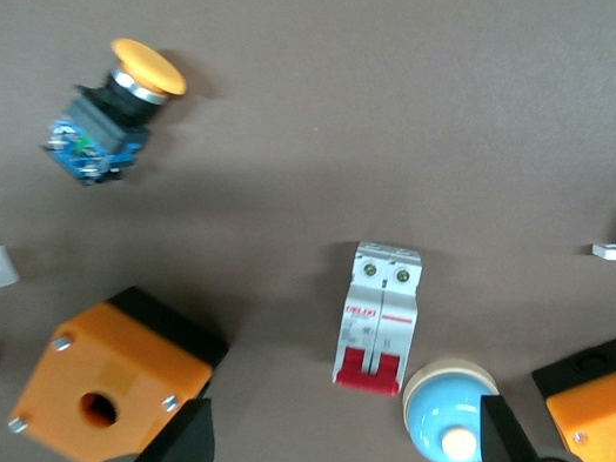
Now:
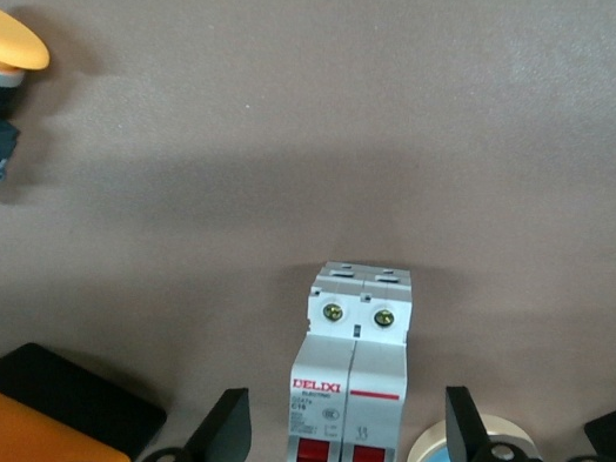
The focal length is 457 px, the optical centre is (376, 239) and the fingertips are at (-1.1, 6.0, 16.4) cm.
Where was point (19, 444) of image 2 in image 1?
[147, 348]
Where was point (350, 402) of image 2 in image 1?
[380, 324]
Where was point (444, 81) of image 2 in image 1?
[451, 124]
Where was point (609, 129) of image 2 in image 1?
[559, 165]
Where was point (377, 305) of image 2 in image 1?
[399, 266]
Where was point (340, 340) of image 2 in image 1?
[373, 289]
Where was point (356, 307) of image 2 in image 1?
[385, 267]
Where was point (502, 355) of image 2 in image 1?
[477, 317]
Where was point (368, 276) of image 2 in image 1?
[392, 250]
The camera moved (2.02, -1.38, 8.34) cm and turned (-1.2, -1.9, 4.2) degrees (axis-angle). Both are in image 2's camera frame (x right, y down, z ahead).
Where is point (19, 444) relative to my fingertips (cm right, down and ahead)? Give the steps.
Same point in image 1: (147, 348)
Lens distortion: small
Corrected for the turn = (147, 348) rotated by (1.2, 1.9, -4.2) degrees = (175, 352)
Shift in x = 175 - 19 = 156 px
Pixels from centre = 175 - 376 = -201 px
Depth = (focal length * move right - pixels from centre * move ahead) / shift = (457 * 2.02 - (-201) * 8.34) / 156 = (923.14 - (-1676.34)) / 156 = 2599.48 / 156 = 16.7 cm
Right of the camera ≈ -13.2 cm
Down from the camera ≈ 7.6 cm
From the fingertips = (right, down, depth) - fingertips = (-13.2, 7.6, 16.7) - (-1.1, 6.0, 16.4) = (-12.1, 1.6, 0.3) cm
Between the fingers? no
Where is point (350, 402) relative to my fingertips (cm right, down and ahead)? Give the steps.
Same point in image 1: (380, 324)
Lens distortion: small
Corrected for the turn = (380, 324) rotated by (1.2, 1.9, -4.2) degrees = (401, 313)
Shift in y = 313 - 402 = -89 px
Pixels from centre = 313 - 239 = 74 px
Depth = (focal length * move down - pixels from centre * move ahead) / shift = (457 * (-1.38) - 74 * 8.34) / (-89) = (-630.66 - 617.16) / (-89) = -1247.82 / (-89) = 14.0 cm
Right of the camera = (x - centre x) * depth / focal length = (350 - 376) * 14.0 / 457 = -0.8 cm
Down from the camera = (y - centre y) * depth / focal length = (402 - 239) * 14.0 / 457 = 5.0 cm
From the fingertips = (right, down, depth) - fingertips = (-0.8, 5.0, 14.0) - (-1.1, 6.0, 16.4) = (0.3, -1.0, -2.4) cm
Between the fingers? maybe
